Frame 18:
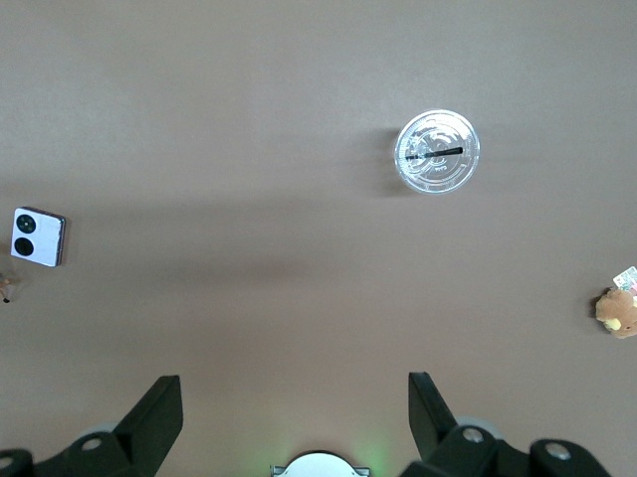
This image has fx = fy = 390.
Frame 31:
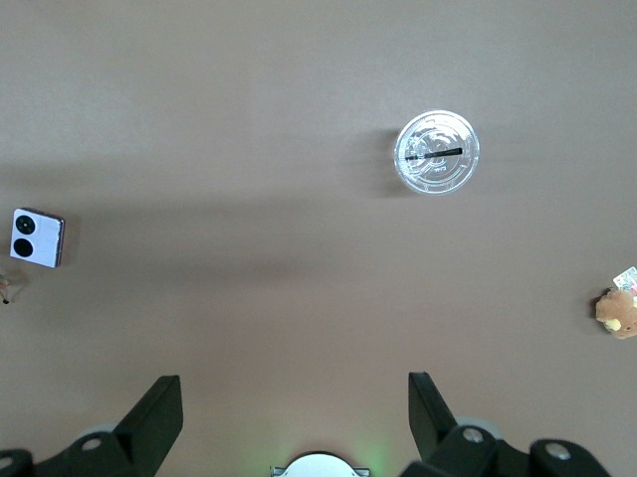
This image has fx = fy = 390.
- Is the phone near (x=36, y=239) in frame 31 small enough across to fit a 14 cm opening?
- Yep.
